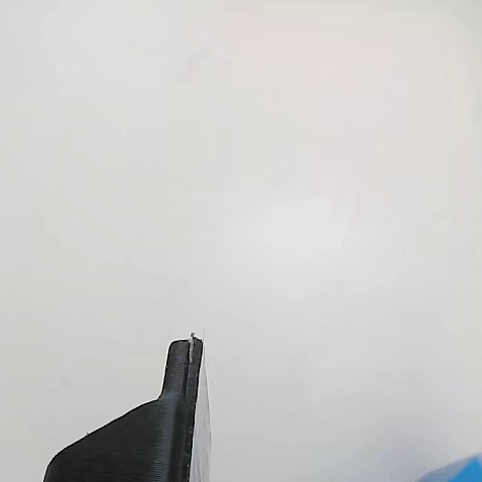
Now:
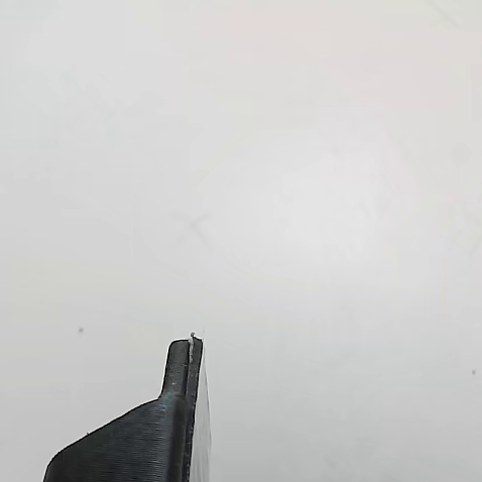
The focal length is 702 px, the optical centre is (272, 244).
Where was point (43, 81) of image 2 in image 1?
[46, 127]
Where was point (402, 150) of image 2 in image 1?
[379, 210]
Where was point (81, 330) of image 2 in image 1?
[76, 366]
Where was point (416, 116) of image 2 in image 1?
[395, 177]
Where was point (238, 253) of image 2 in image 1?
[222, 303]
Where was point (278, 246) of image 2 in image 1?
[259, 298]
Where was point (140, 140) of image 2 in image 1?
[136, 192]
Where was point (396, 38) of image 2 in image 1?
[380, 99]
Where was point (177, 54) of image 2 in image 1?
[173, 109]
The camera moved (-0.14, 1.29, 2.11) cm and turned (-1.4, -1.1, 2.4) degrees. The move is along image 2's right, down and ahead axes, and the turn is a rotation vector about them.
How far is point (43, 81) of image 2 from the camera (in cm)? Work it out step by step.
Same point in image 1: (46, 127)
Lens distortion: too large to triangulate
Estimated depth ≈ 25.6 cm
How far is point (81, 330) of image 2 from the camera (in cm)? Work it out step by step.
Same point in image 1: (76, 366)
Lens distortion: too large to triangulate
Estimated depth ≈ 22.0 cm
